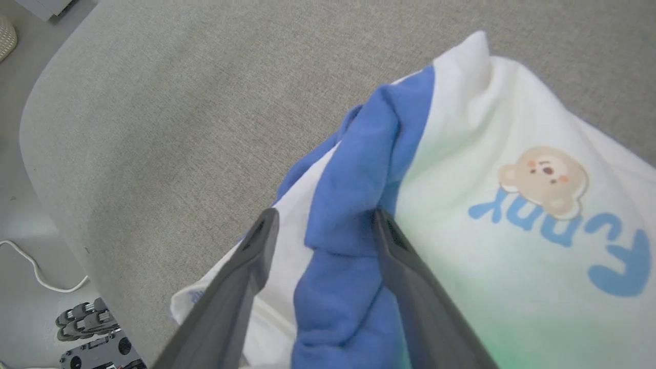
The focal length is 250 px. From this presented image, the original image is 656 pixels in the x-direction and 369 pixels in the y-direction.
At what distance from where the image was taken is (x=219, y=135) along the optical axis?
16.3 cm

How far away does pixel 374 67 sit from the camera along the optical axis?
0.498 feet

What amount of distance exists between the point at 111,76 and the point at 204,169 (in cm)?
14.8

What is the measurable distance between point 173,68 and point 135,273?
0.15m

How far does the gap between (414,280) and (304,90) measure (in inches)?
4.96

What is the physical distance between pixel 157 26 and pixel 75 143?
122mm

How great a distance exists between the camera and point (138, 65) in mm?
206

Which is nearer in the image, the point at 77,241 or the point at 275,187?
the point at 275,187

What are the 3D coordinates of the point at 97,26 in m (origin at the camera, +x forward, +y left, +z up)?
(0.243, 0.234, 0.160)

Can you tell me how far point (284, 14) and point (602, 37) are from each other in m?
0.20

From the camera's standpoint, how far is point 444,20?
0.15 metres

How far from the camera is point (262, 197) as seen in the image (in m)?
0.14

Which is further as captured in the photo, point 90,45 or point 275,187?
point 90,45

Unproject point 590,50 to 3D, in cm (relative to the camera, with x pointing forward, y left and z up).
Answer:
(13.2, -14.8, 7.5)

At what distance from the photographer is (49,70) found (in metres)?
0.25

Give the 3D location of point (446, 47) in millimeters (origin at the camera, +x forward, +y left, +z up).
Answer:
(147, -71, 81)

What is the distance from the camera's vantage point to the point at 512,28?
5.67 inches

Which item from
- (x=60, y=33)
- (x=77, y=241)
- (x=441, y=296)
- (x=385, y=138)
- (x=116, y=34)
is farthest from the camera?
(x=60, y=33)

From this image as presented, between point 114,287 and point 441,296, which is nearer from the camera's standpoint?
point 441,296

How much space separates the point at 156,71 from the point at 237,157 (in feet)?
0.38

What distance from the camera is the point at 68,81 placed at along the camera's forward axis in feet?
0.75

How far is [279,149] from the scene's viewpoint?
0.15 m

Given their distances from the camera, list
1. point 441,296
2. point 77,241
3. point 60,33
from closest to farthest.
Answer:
point 441,296, point 77,241, point 60,33
